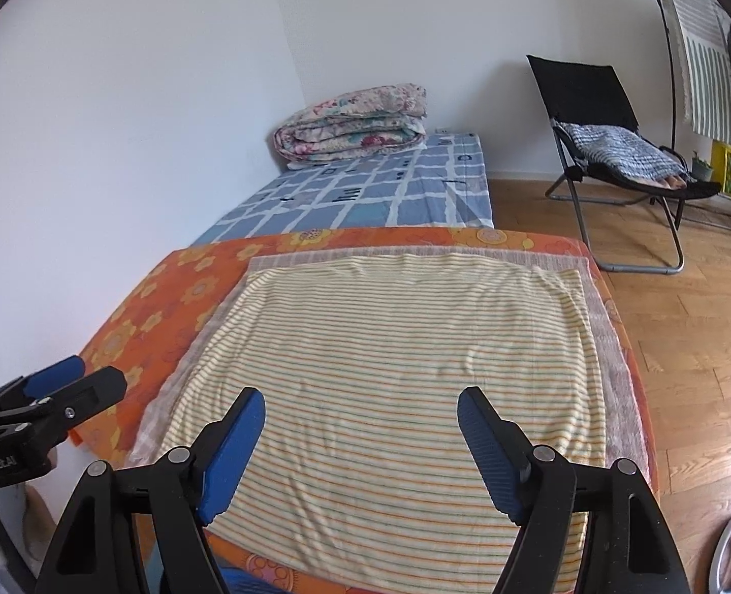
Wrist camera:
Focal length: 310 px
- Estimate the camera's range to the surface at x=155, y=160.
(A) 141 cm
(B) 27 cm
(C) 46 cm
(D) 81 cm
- (D)
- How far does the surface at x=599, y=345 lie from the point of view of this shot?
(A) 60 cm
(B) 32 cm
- (B)
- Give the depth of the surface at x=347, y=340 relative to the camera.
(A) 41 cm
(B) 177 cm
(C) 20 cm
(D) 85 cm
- (A)
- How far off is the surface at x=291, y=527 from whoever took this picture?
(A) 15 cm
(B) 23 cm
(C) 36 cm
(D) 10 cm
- (B)
